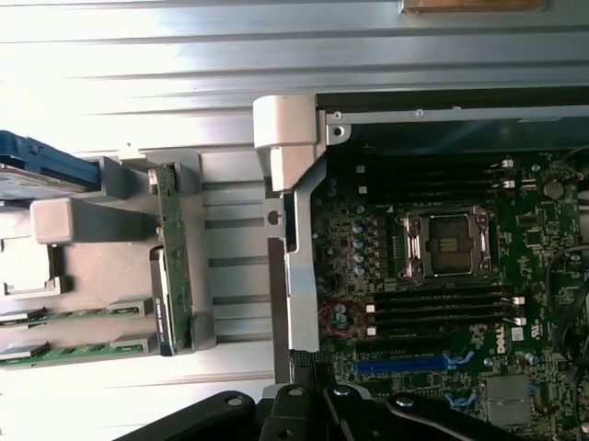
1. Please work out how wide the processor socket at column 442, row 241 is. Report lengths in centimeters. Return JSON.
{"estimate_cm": 8.6}
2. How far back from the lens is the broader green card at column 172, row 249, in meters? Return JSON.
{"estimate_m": 0.312}
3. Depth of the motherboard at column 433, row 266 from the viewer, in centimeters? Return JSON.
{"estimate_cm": 36.2}
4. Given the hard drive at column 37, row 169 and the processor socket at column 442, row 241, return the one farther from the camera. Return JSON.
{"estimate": "processor socket"}
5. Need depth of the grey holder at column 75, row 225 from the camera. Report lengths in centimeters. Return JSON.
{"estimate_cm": 23.5}
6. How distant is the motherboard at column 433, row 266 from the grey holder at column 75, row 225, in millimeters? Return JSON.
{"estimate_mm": 312}
